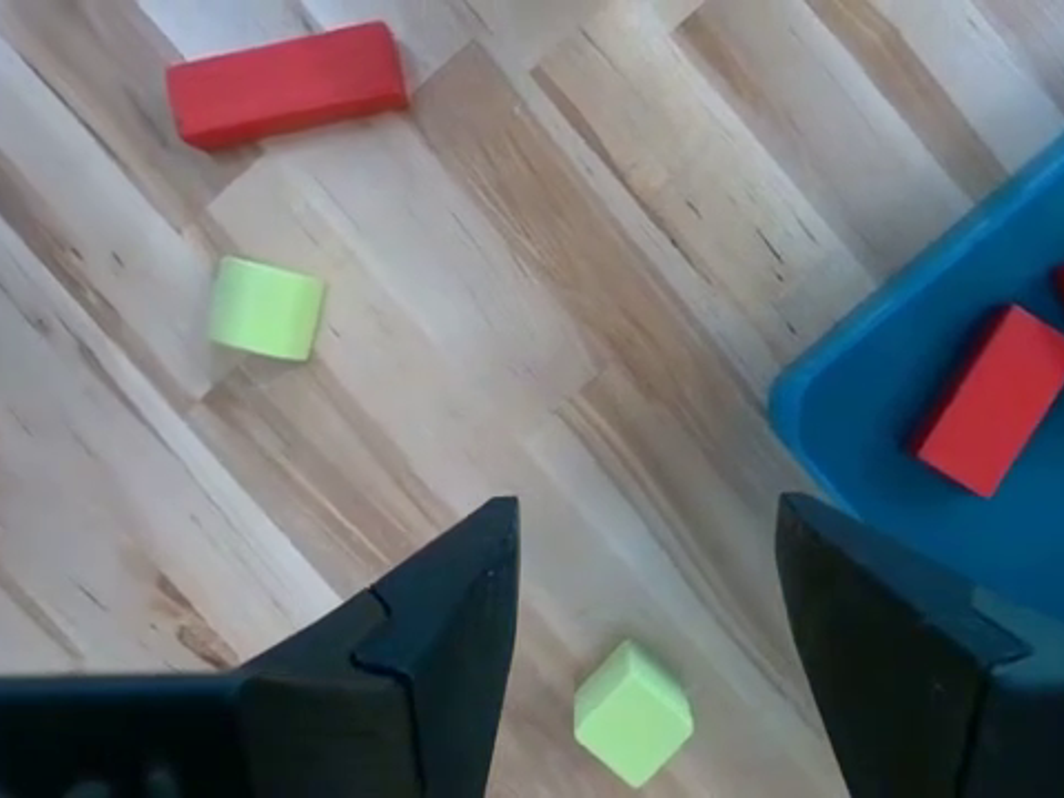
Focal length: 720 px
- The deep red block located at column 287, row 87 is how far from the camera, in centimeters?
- 24.0 cm from the camera.
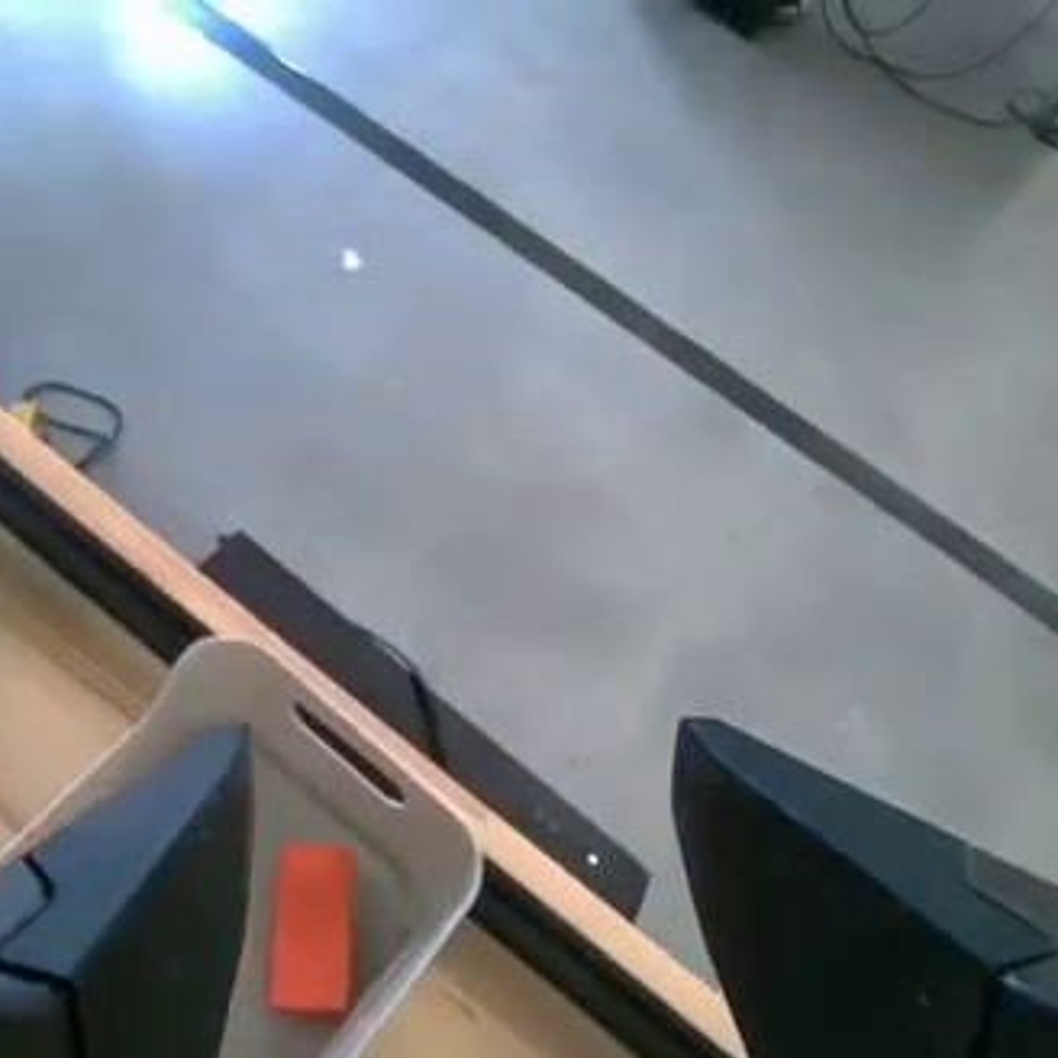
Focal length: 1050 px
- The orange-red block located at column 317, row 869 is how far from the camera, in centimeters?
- 41.3 cm from the camera.
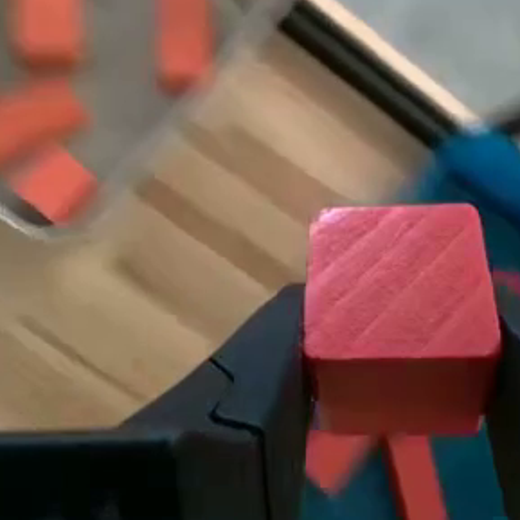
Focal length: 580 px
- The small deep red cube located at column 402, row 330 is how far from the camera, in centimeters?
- 8.5 cm from the camera.
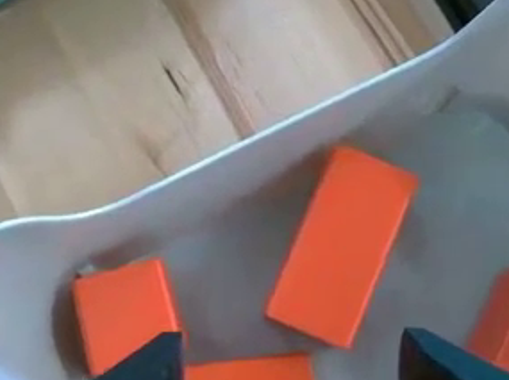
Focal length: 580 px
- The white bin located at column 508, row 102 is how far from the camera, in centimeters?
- 21.1 cm from the camera.
